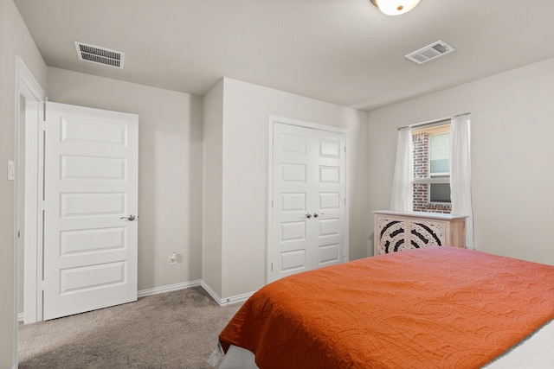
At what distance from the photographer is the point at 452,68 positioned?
2816mm

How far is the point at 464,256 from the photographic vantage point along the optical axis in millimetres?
2098

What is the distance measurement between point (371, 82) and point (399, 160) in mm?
1263

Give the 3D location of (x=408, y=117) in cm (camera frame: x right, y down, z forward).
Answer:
(185, -95, 386)

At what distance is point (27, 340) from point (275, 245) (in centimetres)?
242

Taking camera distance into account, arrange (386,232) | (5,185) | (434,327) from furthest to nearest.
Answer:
(386,232) → (5,185) → (434,327)

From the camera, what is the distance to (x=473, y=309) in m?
1.19

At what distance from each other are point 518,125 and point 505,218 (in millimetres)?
964

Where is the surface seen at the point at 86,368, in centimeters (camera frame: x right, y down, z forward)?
(-135, 130, 193)

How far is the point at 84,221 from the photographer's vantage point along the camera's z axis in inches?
112

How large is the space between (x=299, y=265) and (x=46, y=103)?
330cm

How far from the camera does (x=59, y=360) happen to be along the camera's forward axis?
79.4 inches

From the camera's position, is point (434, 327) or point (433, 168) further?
point (433, 168)

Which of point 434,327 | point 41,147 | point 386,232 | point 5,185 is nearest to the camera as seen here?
point 434,327

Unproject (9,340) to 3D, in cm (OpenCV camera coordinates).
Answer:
(-178, 104, 182)

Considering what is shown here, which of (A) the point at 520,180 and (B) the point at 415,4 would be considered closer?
(B) the point at 415,4

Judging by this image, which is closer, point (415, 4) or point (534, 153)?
point (415, 4)

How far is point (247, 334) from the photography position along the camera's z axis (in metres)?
1.49

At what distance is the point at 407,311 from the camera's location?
1179mm

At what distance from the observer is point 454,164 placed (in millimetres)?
3291

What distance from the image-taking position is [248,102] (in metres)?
3.24

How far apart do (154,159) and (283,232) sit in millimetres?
1860

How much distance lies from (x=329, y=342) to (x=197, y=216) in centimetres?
295
